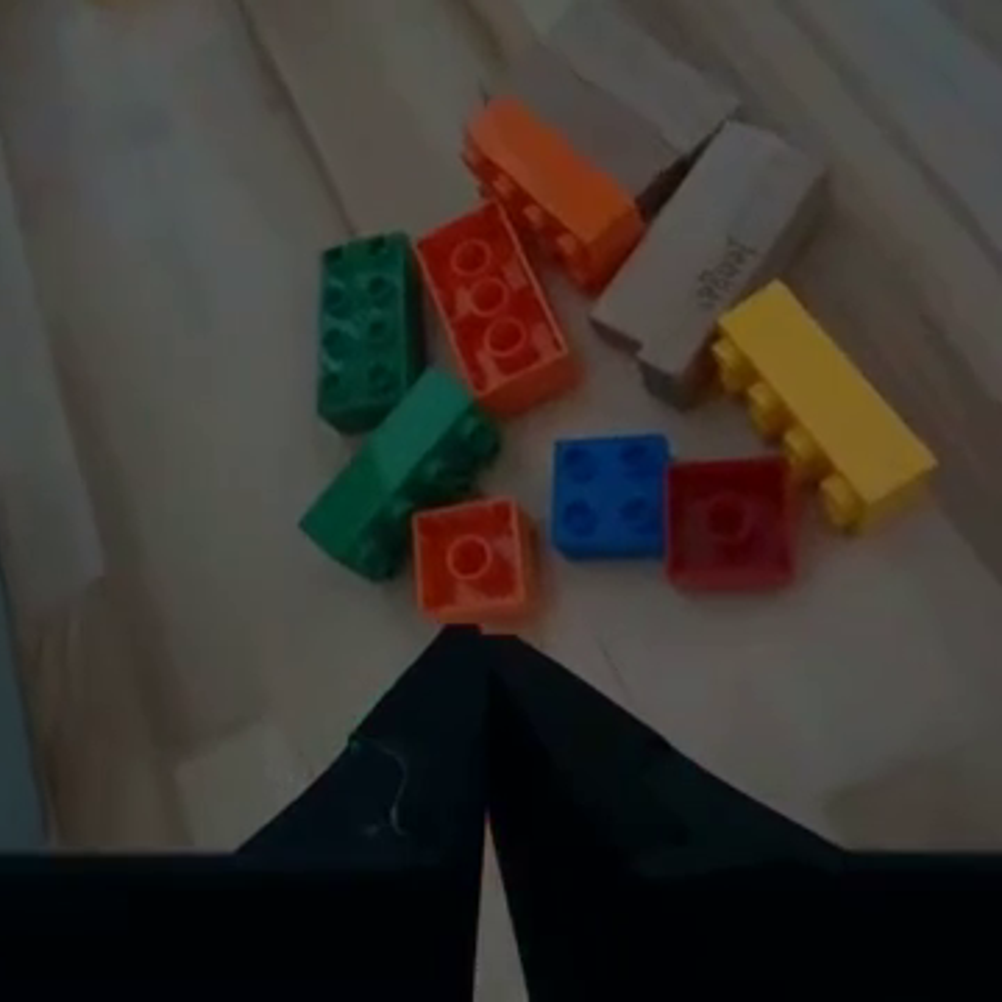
Q: For a 7 cm opening, is the orange brick located at (510, 346) narrow enough?
a: Yes b: No
A: a: Yes
Q: How wide does the hand have to open to take the yellow brick located at (819, 407)?
a: 4.9 cm b: 2.6 cm c: 0.7 cm d: 1.3 cm
A: b: 2.6 cm
Q: Would the blue brick located at (608, 488) go between two walls 2.1 cm apart?
a: Yes b: No
A: b: No
Q: how far away is the blue brick located at (608, 488) from the camera in this shot
a: 25.7 cm b: 54.3 cm
A: a: 25.7 cm
Q: From the camera's point of view, is the orange brick located at (510, 346) or the yellow brick located at (819, 407) farther away?
a: the orange brick b: the yellow brick
A: a: the orange brick
